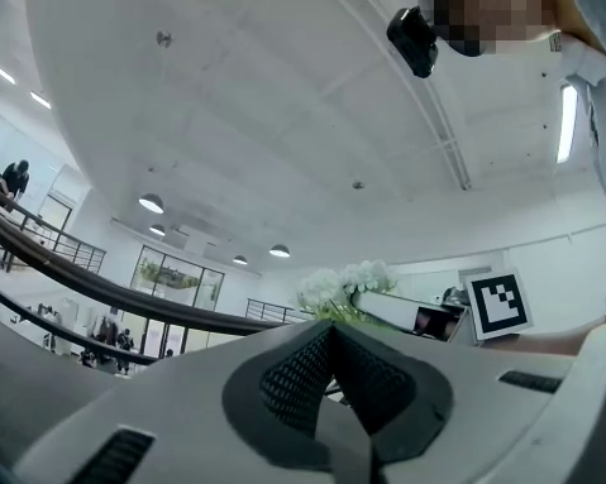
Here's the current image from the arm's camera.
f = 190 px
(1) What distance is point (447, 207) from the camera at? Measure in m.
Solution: Approx. 3.066 m.
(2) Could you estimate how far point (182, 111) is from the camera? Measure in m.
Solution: Approx. 2.830 m.
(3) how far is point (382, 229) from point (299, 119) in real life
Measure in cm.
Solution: Approx. 291.4 cm.
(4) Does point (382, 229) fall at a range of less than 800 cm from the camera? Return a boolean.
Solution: True
